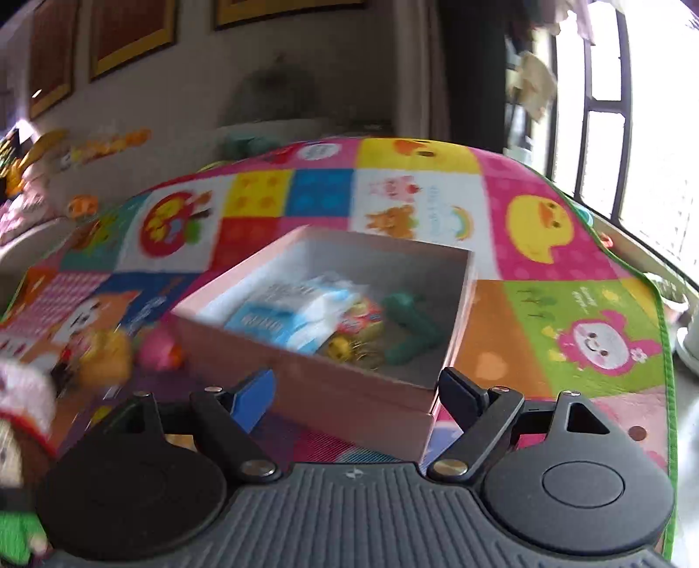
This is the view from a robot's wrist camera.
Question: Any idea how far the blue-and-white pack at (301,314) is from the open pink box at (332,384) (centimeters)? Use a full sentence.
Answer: The vector from the blue-and-white pack at (301,314) to the open pink box at (332,384) has a length of 9.1 centimeters.

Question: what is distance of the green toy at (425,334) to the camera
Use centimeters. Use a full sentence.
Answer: Measured from the camera, the green toy at (425,334) is 26.6 centimeters away.

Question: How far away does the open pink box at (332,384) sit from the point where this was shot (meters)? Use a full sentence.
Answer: The depth of the open pink box at (332,384) is 0.151 meters.

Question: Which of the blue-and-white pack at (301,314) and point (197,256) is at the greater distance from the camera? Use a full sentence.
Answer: Given the blue-and-white pack at (301,314) and point (197,256), the farther one from the lens is point (197,256).

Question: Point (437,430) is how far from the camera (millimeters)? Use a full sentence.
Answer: The distance from the camera to point (437,430) is 199 millimeters.

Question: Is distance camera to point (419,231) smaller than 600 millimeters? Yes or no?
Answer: Yes.

